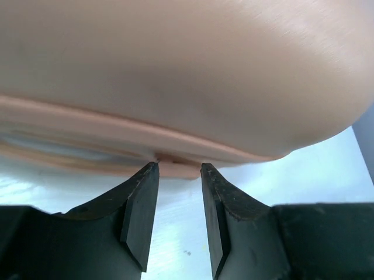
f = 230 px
forward gap from the fingertips along the tool axis to the luggage located at (187,70)	1.5 centimetres
fingertip-to-luggage located at (187,70) lateral offset	0.6 centimetres right
